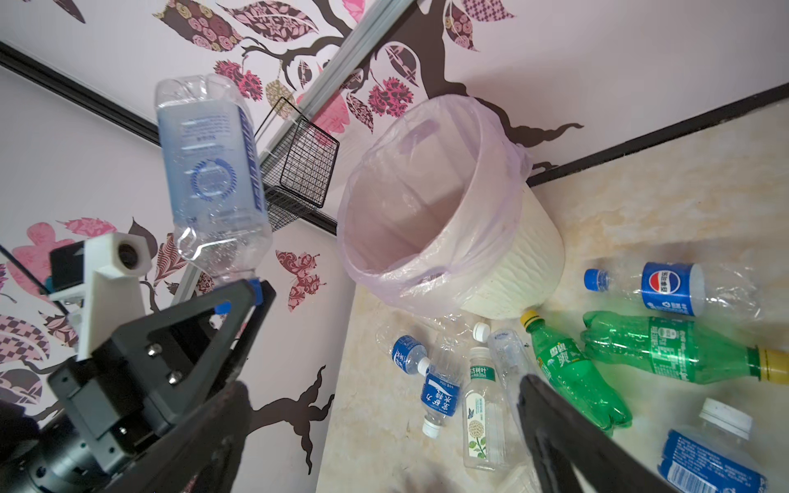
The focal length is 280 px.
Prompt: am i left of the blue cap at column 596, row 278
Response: Yes.

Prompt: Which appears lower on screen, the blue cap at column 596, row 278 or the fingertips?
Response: The fingertips.

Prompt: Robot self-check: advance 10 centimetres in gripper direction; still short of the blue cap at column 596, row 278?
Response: Yes.

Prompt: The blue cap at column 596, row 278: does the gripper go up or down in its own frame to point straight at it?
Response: Down.

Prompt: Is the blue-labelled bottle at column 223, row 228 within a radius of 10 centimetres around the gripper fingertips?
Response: No.

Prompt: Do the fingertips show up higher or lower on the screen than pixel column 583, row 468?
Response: Higher.

